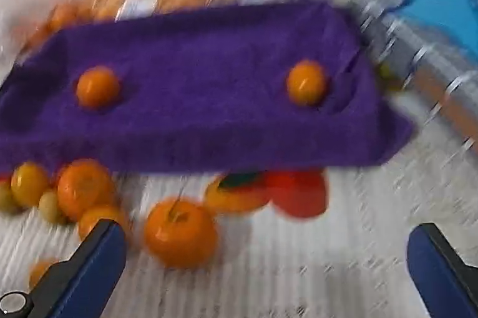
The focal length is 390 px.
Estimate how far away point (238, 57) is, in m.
0.381
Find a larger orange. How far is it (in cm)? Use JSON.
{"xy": [179, 234], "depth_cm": 19.7}
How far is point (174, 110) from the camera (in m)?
0.326
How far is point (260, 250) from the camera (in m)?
0.223
